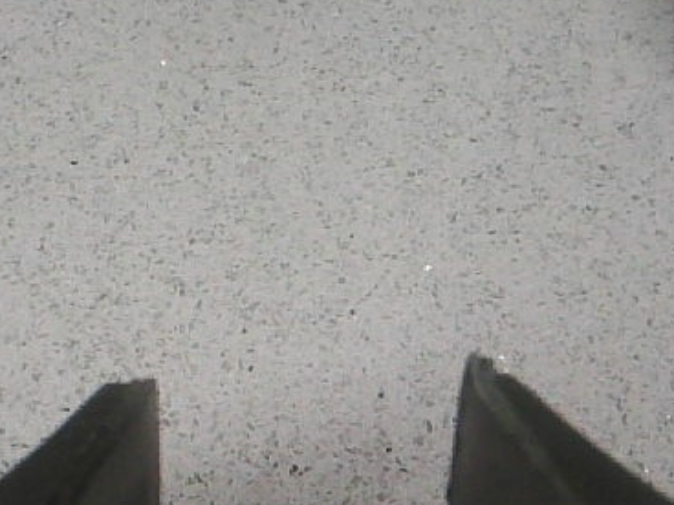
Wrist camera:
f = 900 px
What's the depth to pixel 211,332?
About 330 mm from the camera.
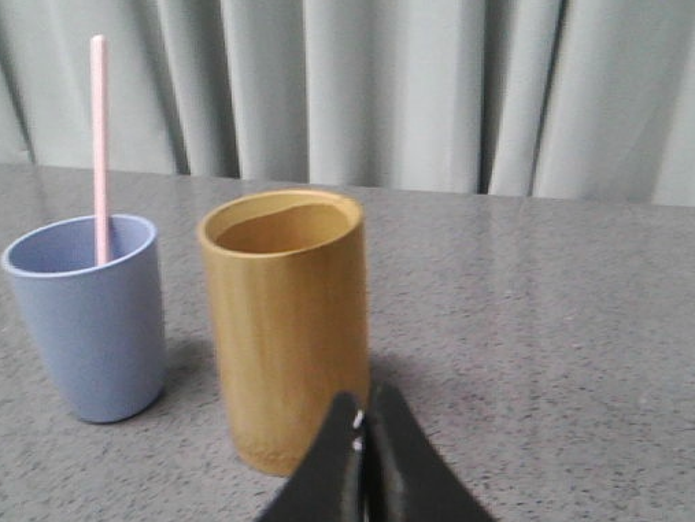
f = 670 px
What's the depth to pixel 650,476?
About 340 mm from the camera.
